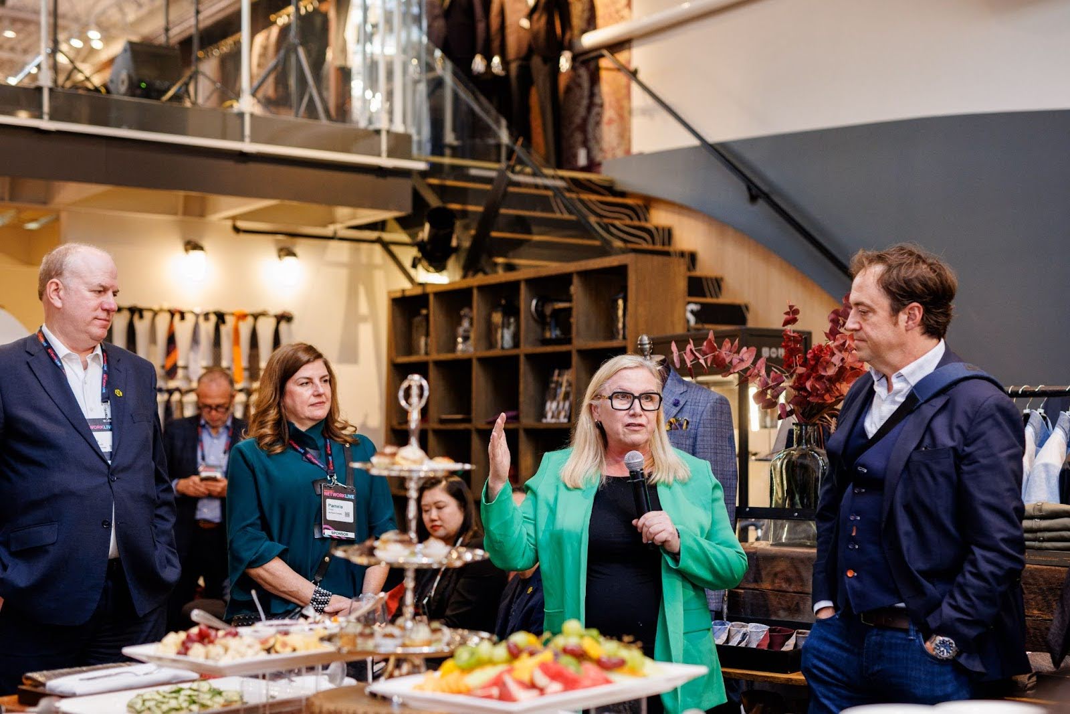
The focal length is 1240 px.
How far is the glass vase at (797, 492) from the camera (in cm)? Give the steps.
Edges: (801, 423), (794, 545)
True size: about 39.0 cm
Size in pixels = sqrt((801 - 794)^2 + (545 - 423)^2) = 122 px
Distance = focal length * true size / size in pixels = 1240 * 39.0 / 122 = 396.4 cm
